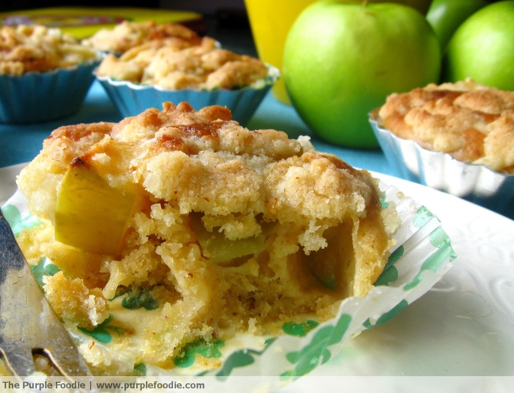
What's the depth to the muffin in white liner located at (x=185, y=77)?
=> Looks like 26.1cm.
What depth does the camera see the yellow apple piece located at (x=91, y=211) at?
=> The yellow apple piece located at (x=91, y=211) sits about 16.7cm away.
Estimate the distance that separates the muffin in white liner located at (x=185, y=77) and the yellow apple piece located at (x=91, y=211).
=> approx 10.5cm
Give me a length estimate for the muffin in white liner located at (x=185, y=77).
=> 6.3cm.
